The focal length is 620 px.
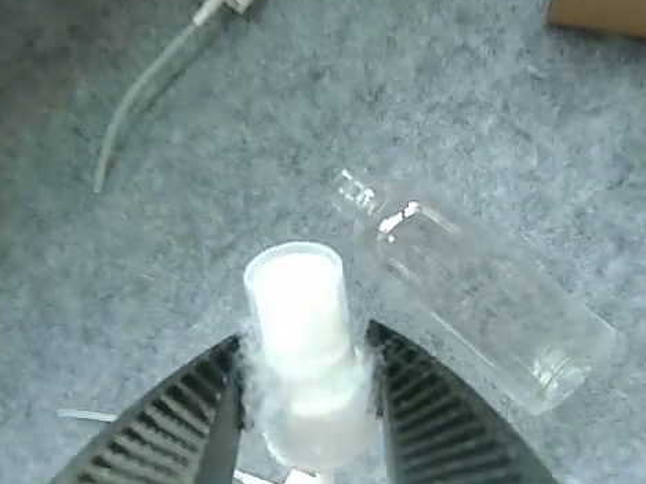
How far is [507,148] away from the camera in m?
0.26

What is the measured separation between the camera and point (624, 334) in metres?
0.24

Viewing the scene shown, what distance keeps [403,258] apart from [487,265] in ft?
0.11

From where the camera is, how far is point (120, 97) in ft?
0.95

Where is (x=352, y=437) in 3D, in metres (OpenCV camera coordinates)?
(0.006, 0.038, 0.120)

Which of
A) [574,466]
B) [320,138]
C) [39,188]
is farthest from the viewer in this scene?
[39,188]

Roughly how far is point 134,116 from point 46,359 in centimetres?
12.1

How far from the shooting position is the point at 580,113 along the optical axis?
252mm

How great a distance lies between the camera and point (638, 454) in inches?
9.27

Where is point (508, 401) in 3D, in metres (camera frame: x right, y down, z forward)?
(0.072, 0.063, 0.246)

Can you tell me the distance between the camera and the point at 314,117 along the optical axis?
10.73 inches

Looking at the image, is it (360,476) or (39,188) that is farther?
(39,188)

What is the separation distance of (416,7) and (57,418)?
0.24 m

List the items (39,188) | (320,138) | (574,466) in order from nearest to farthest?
1. (574,466)
2. (320,138)
3. (39,188)

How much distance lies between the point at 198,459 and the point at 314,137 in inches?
7.62

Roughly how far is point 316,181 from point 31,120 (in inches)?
5.73

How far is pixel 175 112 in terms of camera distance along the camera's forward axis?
285 millimetres

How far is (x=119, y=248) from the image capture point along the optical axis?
0.931 feet

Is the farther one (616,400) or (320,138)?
(320,138)

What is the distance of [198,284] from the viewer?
275 millimetres

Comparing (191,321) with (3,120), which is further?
(3,120)

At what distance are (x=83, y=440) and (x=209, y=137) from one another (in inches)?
5.87

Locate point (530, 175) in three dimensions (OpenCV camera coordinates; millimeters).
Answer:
(83, -26, 253)
